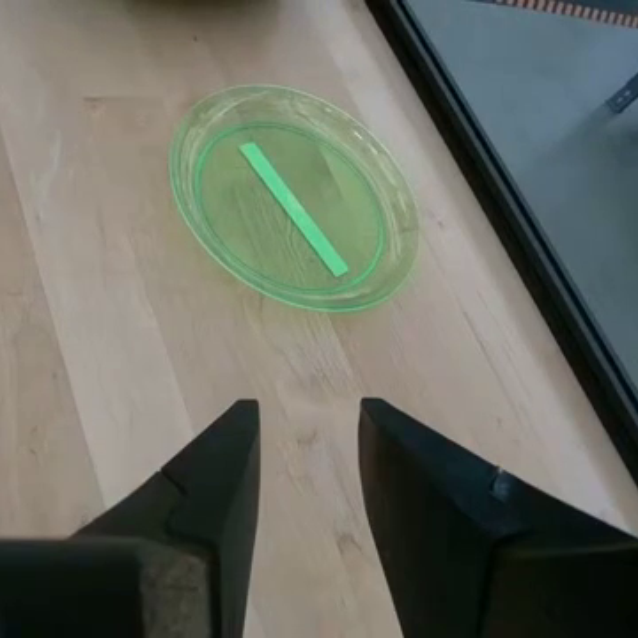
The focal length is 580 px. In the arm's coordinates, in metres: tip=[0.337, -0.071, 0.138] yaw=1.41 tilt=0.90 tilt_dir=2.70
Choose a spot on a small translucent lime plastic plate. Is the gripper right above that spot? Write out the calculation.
Small translucent lime plastic plate: at (293, 197)
Where the gripper would land: (155, 532)
Offset right in the picture ~ 0.066 m
Offset up in the picture ~ 0.192 m
Picture right, in the arm's axes = (cos(yaw), sin(yaw)) = (cos(1.41), sin(1.41)) = (0.160, 0.987)
Picture up, in the arm's axes = (-sin(yaw), cos(yaw)) = (-0.987, 0.160)
Move = offset right * picture right + offset up * picture up = 0.066 * (0.160, 0.987) + 0.192 * (-0.987, 0.160) = (-0.179, 0.096) m
Target = tip + move = (0.337, -0.071) + (-0.179, 0.096) = (0.158, 0.025) m
Length of the move = sqrt((-0.179)**2 + 0.096**2) = 0.203 m
Lined up (within 0.02 m)? 0.203 >= 0.02, so no
